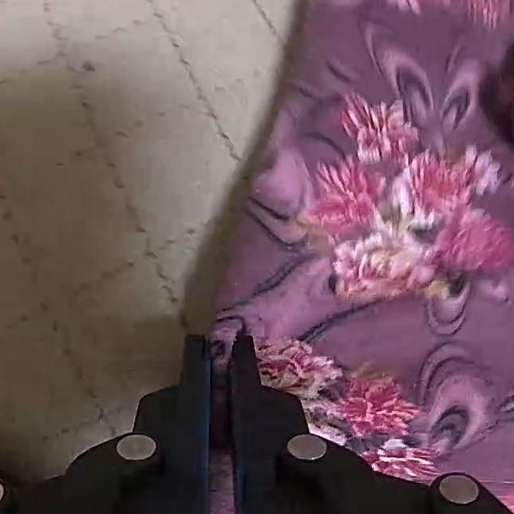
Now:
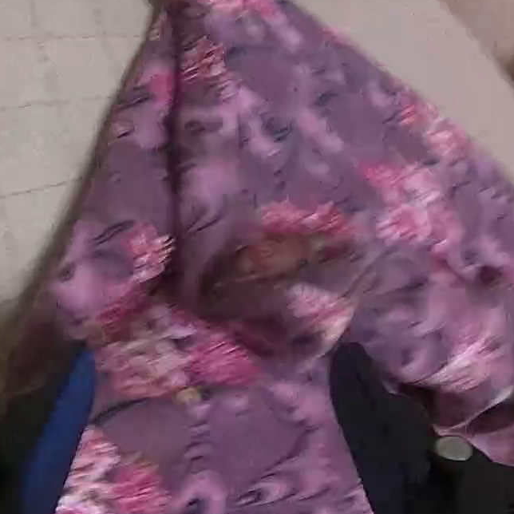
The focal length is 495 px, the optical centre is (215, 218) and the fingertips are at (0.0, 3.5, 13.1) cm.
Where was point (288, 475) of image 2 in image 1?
out of view
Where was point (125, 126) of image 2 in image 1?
out of view
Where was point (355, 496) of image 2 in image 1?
out of view
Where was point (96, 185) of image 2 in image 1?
[299, 59]
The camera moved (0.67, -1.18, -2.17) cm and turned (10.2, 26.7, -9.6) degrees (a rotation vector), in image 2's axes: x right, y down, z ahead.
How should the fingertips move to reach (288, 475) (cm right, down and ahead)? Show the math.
In image 1: out of view, so can't triangulate
Estimated depth ~ 18.3 cm
Right of the camera ~ 3.0 cm
Down from the camera ~ 10.6 cm
From the fingertips = (right, down, depth) - fingertips = (3.0, 10.6, 18.3) - (0.0, 3.5, 13.1) = (3.0, 7.1, 5.2) cm
Between the fingers? no
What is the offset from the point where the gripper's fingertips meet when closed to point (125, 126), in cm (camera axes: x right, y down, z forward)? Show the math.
In image 1: out of view, so can't triangulate
Estimated depth ~ 19.6 cm
Right of the camera = (x - centre x) * depth / focal length = (125 - 215) * 19.6 / 495 = -3.6 cm
Down from the camera = (y - centre y) * depth / focal length = (126 - 218) * 19.6 / 495 = -3.6 cm
From the fingertips = (right, down, depth) - fingertips = (-3.6, -3.6, 19.6) - (0.0, 3.5, 13.1) = (-3.6, -7.1, 6.5) cm
Between the fingers? no
